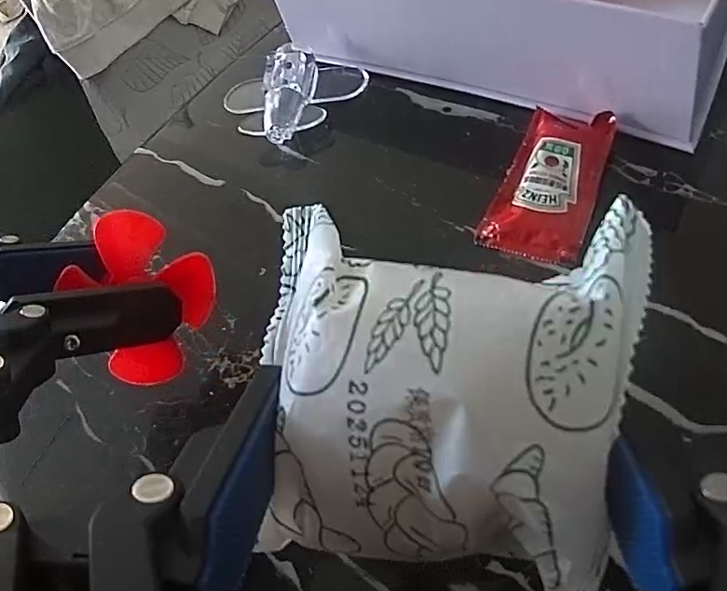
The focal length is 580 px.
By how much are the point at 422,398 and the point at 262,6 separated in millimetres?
961

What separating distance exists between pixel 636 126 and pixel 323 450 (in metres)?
0.178

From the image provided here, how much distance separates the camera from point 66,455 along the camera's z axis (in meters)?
0.212

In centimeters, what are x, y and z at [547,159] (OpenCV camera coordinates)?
(6.9, -5.0, 20.3)

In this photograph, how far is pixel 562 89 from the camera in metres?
0.210

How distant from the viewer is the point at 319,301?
0.356ft

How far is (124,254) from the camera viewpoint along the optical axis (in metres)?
0.168

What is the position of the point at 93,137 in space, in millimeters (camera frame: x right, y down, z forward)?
(-478, -257, 895)

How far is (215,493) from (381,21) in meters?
0.228

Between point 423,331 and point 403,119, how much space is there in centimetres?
18.1

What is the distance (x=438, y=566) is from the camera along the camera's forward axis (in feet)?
0.496

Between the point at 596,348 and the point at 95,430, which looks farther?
the point at 95,430

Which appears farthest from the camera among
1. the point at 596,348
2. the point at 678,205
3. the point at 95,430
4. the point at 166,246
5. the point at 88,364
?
the point at 166,246

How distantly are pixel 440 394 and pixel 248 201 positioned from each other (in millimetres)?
187

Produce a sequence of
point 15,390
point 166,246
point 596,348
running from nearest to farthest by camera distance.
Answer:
1. point 596,348
2. point 15,390
3. point 166,246

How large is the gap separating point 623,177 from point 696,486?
0.155m

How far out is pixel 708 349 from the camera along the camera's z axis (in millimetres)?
156

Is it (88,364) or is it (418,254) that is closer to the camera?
(418,254)

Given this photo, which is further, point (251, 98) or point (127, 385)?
point (251, 98)

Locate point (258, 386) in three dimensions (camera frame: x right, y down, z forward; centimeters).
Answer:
(-2.1, 1.8, 11.0)

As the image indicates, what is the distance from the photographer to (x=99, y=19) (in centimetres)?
72.4

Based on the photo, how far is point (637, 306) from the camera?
0.308ft

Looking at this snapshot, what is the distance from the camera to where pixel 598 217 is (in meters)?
0.194
